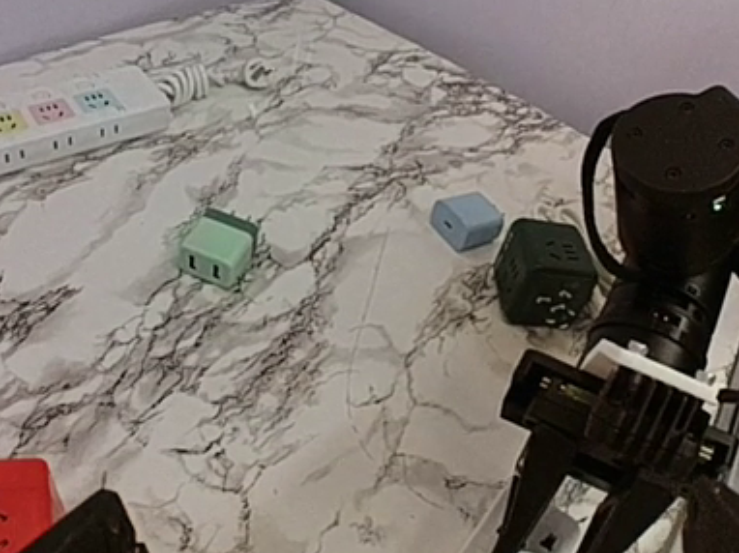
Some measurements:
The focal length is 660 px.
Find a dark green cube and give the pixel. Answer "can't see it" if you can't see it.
(546,273)
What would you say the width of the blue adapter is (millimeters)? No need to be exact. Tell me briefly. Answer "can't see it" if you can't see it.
52 mm or so.
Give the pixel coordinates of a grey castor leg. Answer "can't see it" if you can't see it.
can't see it
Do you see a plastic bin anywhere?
no
